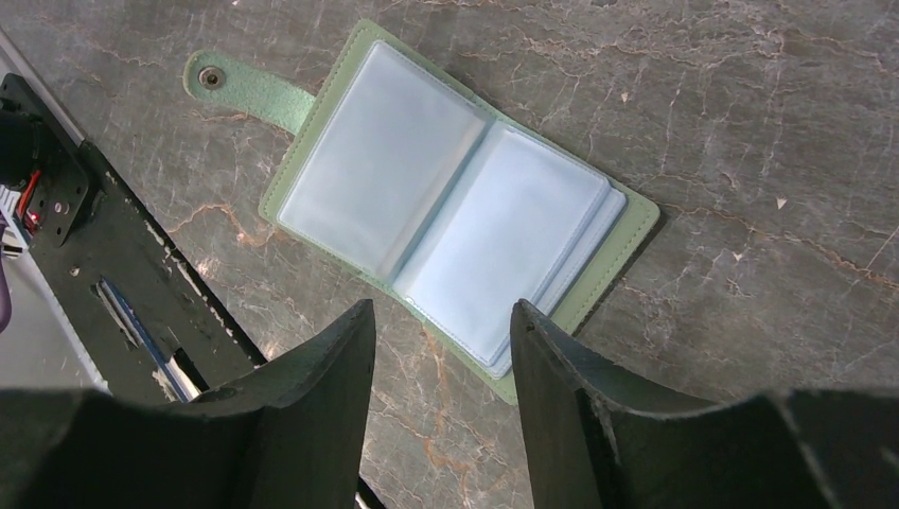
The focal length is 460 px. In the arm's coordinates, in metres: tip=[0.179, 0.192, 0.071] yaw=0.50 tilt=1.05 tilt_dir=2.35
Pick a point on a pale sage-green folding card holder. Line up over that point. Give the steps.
Pale sage-green folding card holder: at (251, 90)
Going straight down, the gripper lands at: (500, 305)
Offset right in the picture ≈ -0.095 m
Offset up in the picture ≈ 0.094 m
Picture right, in the arm's axes = (cos(yaw), sin(yaw)) = (cos(0.50), sin(0.50)) = (0.878, 0.479)
Picture up, in the arm's axes = (-sin(yaw), cos(yaw)) = (-0.479, 0.878)
Move = offset right × picture right + offset up × picture up = -0.095 × (0.878, 0.479) + 0.094 × (-0.479, 0.878) = (-0.128, 0.037) m
Goal = tip + move = (0.179, 0.192) + (-0.128, 0.037) = (0.051, 0.229) m
Length of the move = √((-0.128)² + 0.037²) = 0.133 m
Already lined up (within 0.02 m)? 0.133 ≥ 0.02, so no
